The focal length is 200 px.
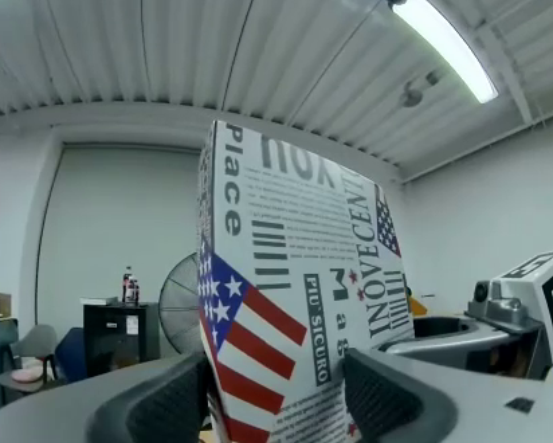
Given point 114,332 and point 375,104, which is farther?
point 375,104

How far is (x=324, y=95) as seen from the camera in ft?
5.582

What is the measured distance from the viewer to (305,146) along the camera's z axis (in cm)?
214.6

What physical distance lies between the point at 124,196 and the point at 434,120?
10.302ft

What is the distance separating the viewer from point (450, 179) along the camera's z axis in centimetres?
211.2

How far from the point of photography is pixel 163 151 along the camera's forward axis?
183.8 centimetres

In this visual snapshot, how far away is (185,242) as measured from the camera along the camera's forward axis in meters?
1.688

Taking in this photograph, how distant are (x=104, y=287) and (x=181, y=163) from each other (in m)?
1.341

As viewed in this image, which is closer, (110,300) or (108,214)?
(110,300)

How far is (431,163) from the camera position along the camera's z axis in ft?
7.328

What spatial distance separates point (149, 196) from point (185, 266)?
3.052 feet

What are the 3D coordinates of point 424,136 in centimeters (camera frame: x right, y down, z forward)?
(170.4, -105.1, 200.9)

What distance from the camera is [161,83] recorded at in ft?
4.840

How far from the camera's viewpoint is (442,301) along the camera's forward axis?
193.2cm

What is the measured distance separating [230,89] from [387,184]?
2217 mm

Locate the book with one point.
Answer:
(297, 357)

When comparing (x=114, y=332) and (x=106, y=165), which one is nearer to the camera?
(x=114, y=332)

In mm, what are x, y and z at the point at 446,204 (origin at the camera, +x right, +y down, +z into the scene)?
(2128, -284, 2127)
